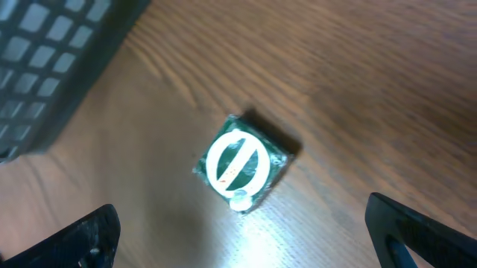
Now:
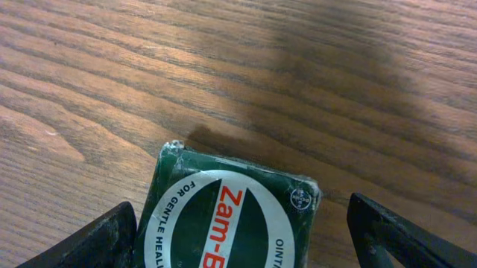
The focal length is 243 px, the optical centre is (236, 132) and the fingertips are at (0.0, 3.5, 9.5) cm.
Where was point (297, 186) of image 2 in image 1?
[277, 153]
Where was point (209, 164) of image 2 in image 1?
[245, 129]
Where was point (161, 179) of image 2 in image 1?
[222, 129]
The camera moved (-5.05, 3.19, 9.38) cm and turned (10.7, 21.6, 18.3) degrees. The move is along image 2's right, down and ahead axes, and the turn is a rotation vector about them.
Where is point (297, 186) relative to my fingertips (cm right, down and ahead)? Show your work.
Match in image 1: (277, 153)
Lens distortion: small
Corrected for the turn = (277, 153) rotated by (-10.7, -21.6, -18.3) degrees = (198, 200)
Shift in x = 198 - 297 = -99 px
Pixels from centre = 198 - 236 = -38 px
Depth = (focal length · move right - pixels from centre · move ahead) / shift = (243 · (-5.05) - (-38) · 9.38) / (-99) = (-1227.15 - (-356.44)) / (-99) = -870.71 / (-99) = 8.8 cm
Right of the camera = (x - centre x) · depth / focal length = (297 - 236) · 8.8 / 243 = 2.2 cm
Down from the camera = (y - centre y) · depth / focal length = (186 - 132) · 8.8 / 243 = 2.0 cm
Offset = (right, down, depth) - fingertips = (2.2, 2.0, 8.8) - (0.0, 3.5, 9.5) = (2.2, -1.5, -0.7) cm
Between the fingers? maybe
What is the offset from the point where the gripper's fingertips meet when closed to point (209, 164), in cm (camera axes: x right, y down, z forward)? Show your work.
Match in image 1: (245, 129)
Lens distortion: small
Corrected for the turn = (245, 129) rotated by (-10.7, -21.6, -18.3) degrees = (157, 188)
Shift in x = 157 - 209 = -52 px
Pixels from centre = 157 - 236 = -79 px
Depth = (focal length · move right - pixels from centre · move ahead) / shift = (243 · (-5.05) - (-79) · 9.38) / (-52) = (-1227.15 - (-741.02)) / (-52) = -486.13 / (-52) = 9.3 cm
Right of the camera = (x - centre x) · depth / focal length = (209 - 236) · 9.3 / 243 = -1.0 cm
Down from the camera = (y - centre y) · depth / focal length = (164 - 132) · 9.3 / 243 = 1.2 cm
Offset = (right, down, depth) - fingertips = (-1.0, 1.2, 9.3) - (0.0, 3.5, 9.5) = (-1.0, -2.3, -0.2) cm
Between the fingers? no
